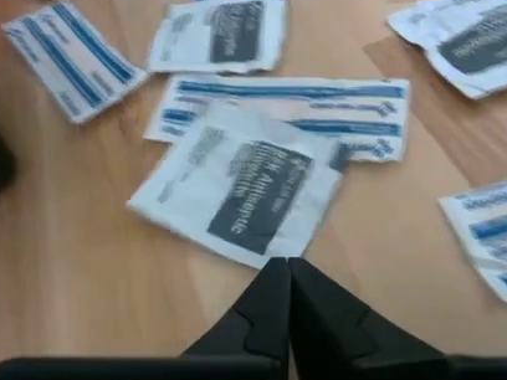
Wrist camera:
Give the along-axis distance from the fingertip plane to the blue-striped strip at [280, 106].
5.6 centimeters

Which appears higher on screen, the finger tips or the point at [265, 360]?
the finger tips

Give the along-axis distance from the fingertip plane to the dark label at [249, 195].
3.0 centimeters

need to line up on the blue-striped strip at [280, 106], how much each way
left 0.0 centimeters / up 4.0 centimeters

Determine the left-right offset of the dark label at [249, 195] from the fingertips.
left 1.1 centimeters

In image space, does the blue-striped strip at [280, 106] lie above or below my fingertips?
above

